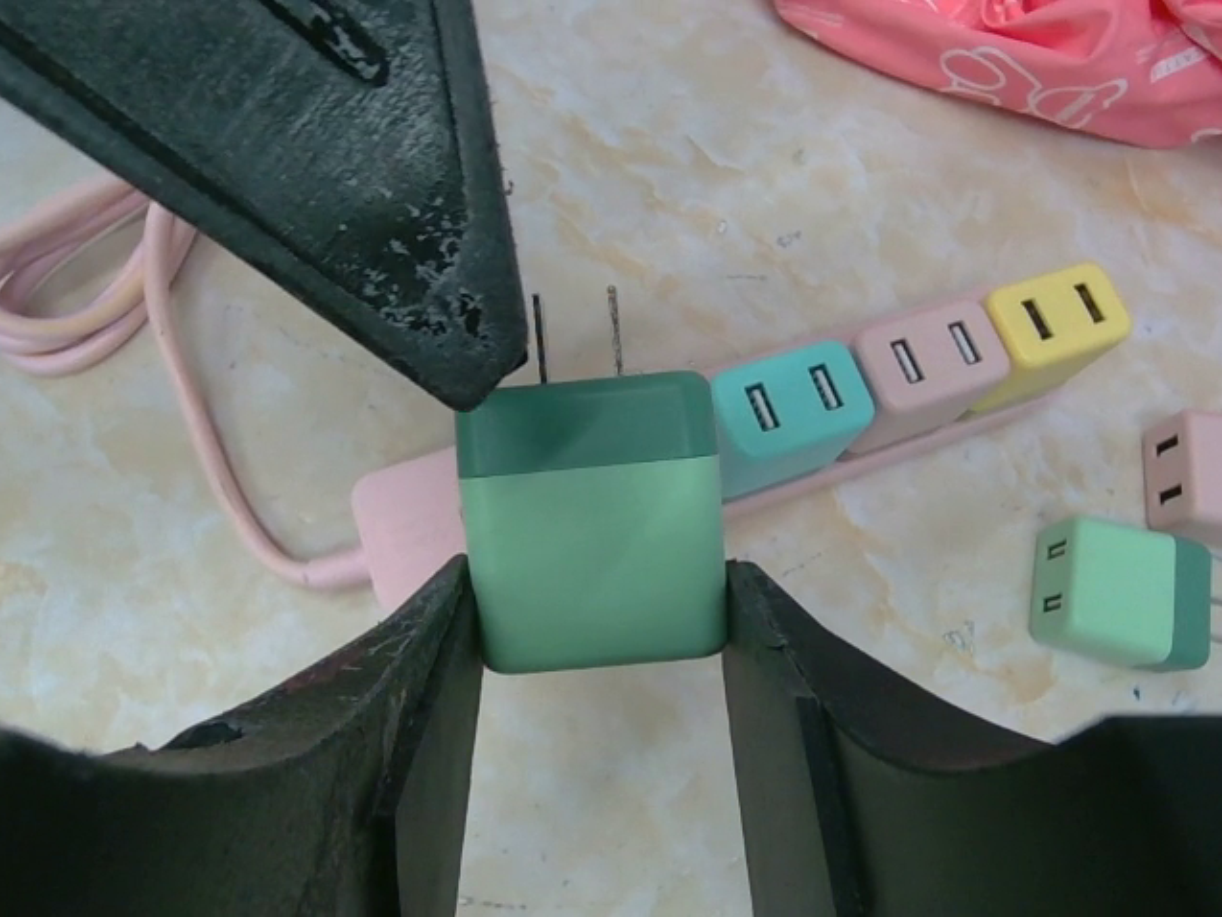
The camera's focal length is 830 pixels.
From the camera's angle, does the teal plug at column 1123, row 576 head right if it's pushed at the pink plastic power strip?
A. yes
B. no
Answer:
B
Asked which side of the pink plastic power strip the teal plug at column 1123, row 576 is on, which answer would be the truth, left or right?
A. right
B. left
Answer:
A
